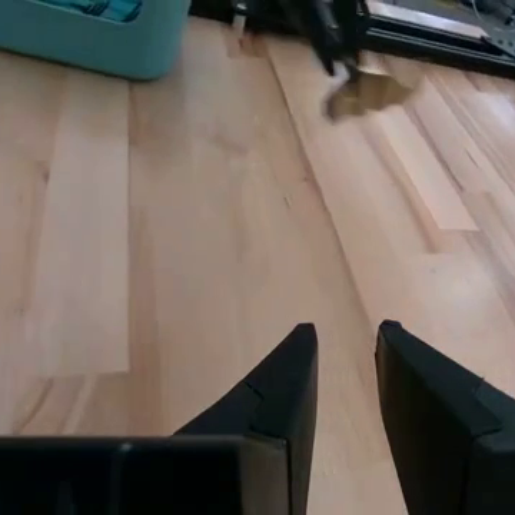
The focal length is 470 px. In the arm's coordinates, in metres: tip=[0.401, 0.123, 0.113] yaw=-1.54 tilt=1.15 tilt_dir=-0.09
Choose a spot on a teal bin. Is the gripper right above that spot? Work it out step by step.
Teal bin: pixel (128, 49)
Where the gripper would land: (251, 504)
Offset right in the picture ≈ -0.129 m
Offset up in the picture ≈ 0.293 m
Picture right, in the arm's axes = (cos(yaw), sin(yaw)) = (cos(-1.54), sin(-1.54)) = (0.031, -1.000)
Picture up, in the arm's axes = (-sin(yaw), cos(yaw)) = (1.000, 0.031)
Move = offset right × picture right + offset up × picture up = -0.129 × (0.031, -1.000) + 0.293 × (1.000, 0.031) = (0.289, 0.138) m
Target = tip + move = (0.401, 0.123) + (0.289, 0.138) = (0.690, 0.261) m
Length of the move = √(0.289² + 0.138²) = 0.320 m
Lined up (within 0.02 m)? 0.320 ≥ 0.02, so no
